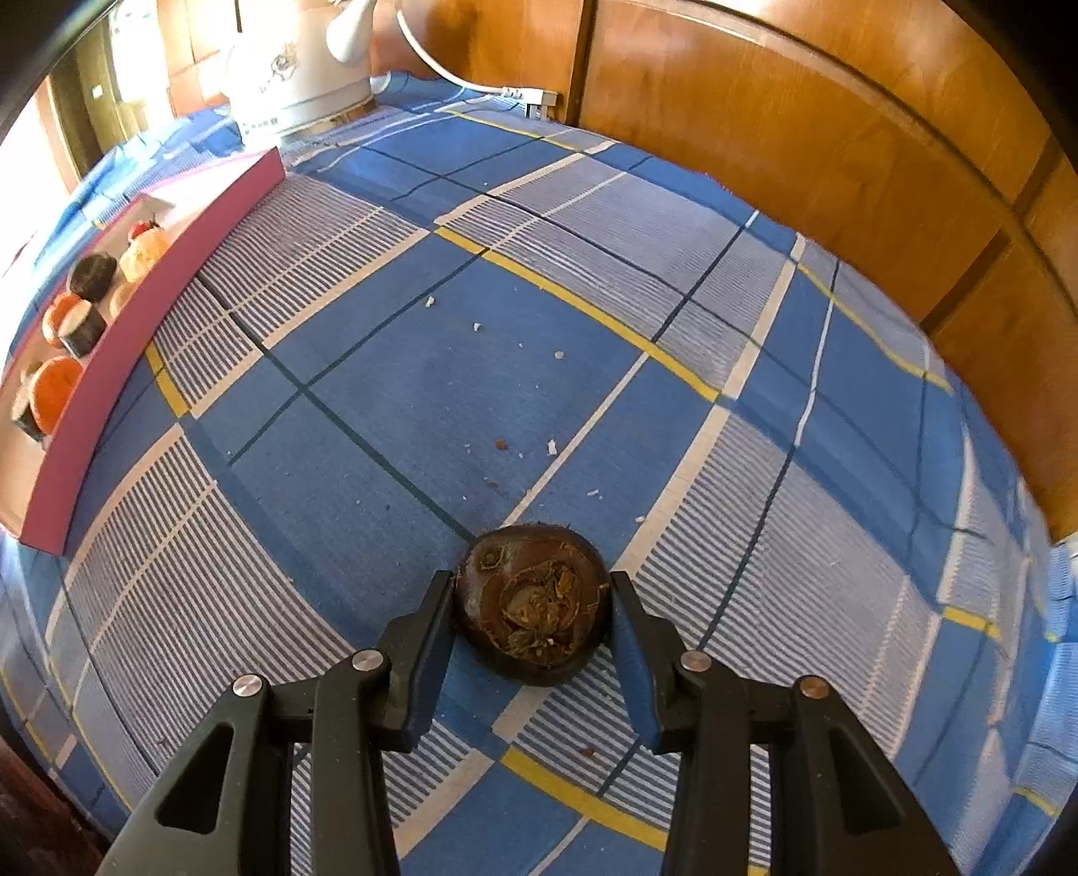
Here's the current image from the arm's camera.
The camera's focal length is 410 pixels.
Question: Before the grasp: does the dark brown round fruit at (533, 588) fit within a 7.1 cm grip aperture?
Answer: Yes.

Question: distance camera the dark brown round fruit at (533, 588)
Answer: 10.1 cm.

